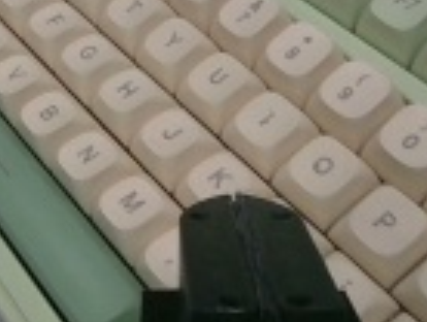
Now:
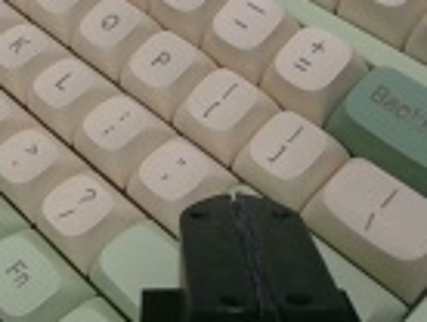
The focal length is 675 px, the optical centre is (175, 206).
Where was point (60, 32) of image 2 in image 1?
[259, 164]
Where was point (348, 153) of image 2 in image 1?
out of view
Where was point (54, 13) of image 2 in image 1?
[255, 144]
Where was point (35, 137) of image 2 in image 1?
hidden
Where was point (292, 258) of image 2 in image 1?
on the gripper
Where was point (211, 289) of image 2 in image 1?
on the gripper
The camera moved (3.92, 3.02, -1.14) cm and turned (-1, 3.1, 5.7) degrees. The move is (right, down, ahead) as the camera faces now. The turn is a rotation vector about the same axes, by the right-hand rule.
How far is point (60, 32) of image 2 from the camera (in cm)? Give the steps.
Match in image 1: (259, 164)
Lens distortion: small
Without the rotation = (259, 164) rotated by (1, -3.1, -5.7) degrees = (217, 146)
Shift in x = 217 - 60 = 157 px
Pixels from centre = 217 - 175 = 42 px
Depth = (focal length * move right - pixels from centre * move ahead) / shift = (675 * 3.92 - 42 * (-1.14)) / 157 = (2646 - (-47.88)) / 157 = 2693.88 / 157 = 17.2 cm
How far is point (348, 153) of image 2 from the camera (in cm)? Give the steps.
Match in image 1: out of view, so can't triangulate
Depth by eye: about 13.7 cm
